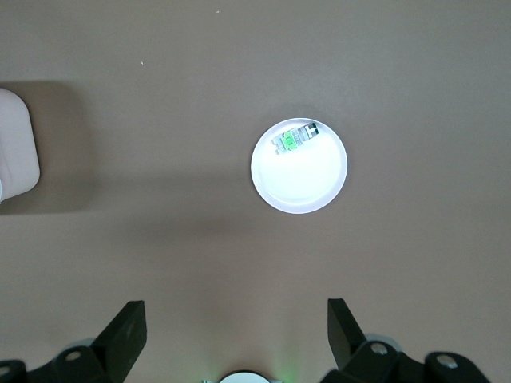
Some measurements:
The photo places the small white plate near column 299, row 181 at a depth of 24.0 inches.
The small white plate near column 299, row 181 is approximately 7.3 inches in width.
